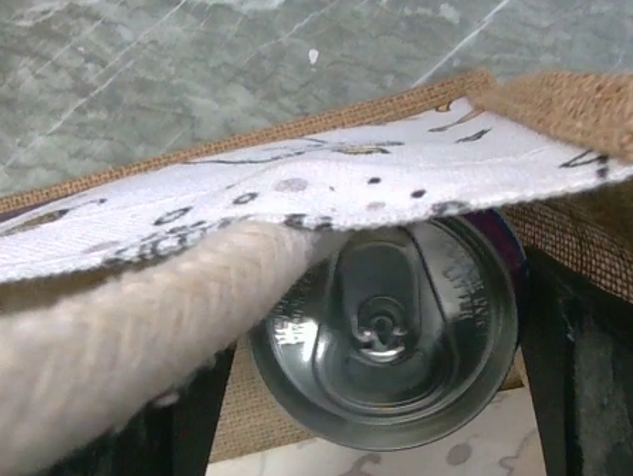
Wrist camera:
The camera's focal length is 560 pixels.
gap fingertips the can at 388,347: 3.6 centimeters.
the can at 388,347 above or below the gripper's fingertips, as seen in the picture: Below.
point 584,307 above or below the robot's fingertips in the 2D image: Below.
